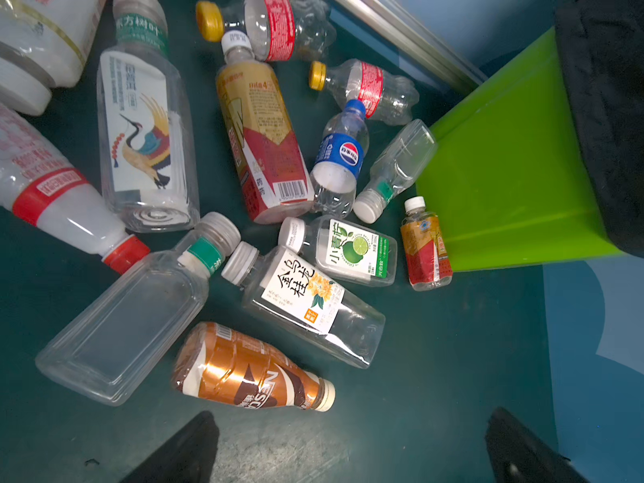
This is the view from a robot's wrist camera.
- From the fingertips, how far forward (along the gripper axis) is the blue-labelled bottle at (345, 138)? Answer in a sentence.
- The fingertips would draw even with the blue-labelled bottle at (345, 138) after a forward move of 28.3 centimeters.
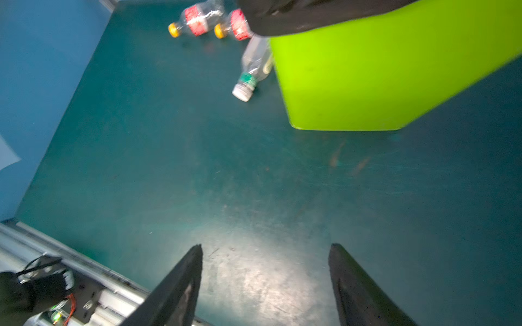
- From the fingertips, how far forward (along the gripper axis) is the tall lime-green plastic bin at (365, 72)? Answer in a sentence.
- The fingertips would draw even with the tall lime-green plastic bin at (365, 72) after a forward move of 15.5 centimeters.
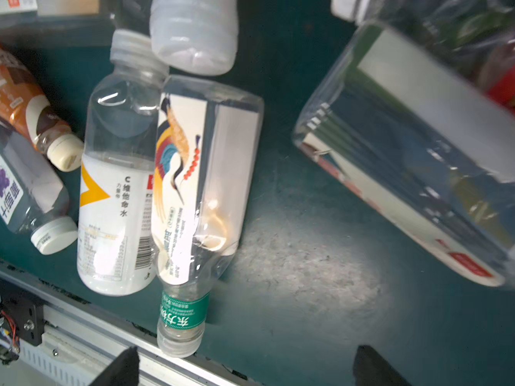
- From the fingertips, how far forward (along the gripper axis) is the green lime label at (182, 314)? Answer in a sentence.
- The fingertips would draw even with the green lime label at (182, 314) after a forward move of 8.8 centimeters.
